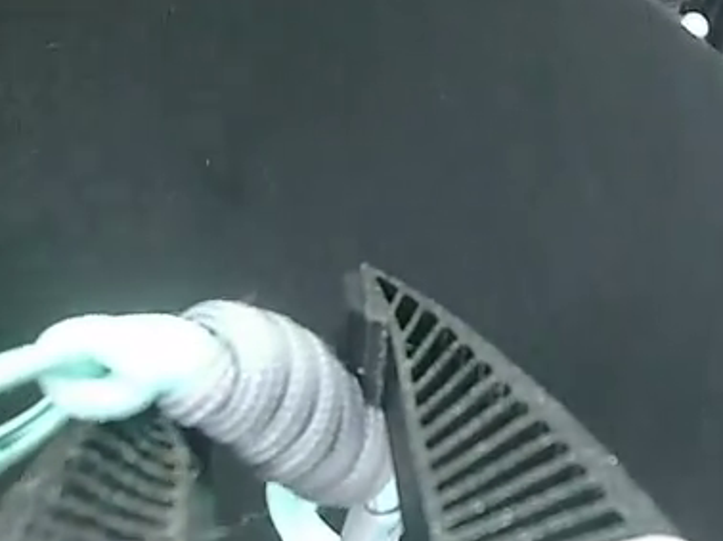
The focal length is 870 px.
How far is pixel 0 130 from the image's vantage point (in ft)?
0.82

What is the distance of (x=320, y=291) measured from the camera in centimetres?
26.5

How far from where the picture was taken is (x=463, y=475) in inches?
3.69

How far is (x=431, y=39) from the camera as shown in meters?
0.29

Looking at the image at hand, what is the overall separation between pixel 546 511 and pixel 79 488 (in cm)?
4.7

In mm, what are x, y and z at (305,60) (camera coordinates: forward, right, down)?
(279, -18, -68)

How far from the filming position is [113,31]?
264 millimetres

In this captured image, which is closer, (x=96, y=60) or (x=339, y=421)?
(x=339, y=421)

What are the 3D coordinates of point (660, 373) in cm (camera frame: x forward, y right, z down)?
(29.2, 10.0, 3.4)

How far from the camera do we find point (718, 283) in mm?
305

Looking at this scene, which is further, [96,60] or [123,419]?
[96,60]

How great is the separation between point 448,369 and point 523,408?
12mm

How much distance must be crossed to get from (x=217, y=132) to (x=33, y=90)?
0.05 meters

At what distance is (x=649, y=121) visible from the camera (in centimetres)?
31.0

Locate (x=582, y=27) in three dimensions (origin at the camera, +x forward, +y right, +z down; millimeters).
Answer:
(310, 81, -89)

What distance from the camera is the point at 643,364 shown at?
0.29 metres

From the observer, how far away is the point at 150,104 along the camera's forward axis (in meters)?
0.26

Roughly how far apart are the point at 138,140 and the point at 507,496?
19.8cm

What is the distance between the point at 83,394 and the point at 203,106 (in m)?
0.18

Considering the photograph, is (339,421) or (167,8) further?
(167,8)

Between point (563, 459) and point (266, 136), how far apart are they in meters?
0.19
